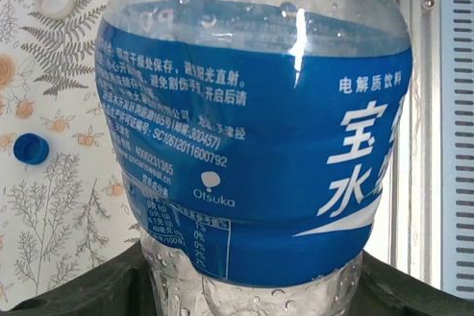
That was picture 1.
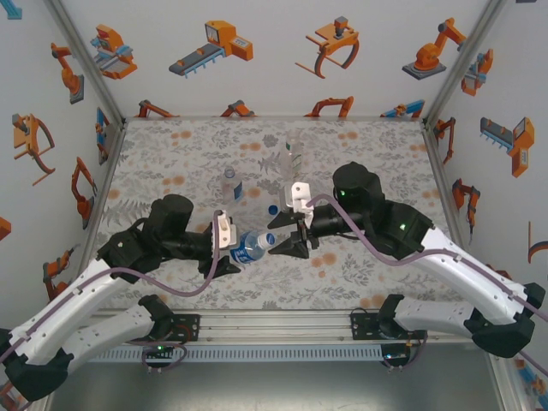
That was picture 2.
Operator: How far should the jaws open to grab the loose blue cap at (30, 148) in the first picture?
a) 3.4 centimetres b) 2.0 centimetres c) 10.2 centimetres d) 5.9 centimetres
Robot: a) 3.4 centimetres
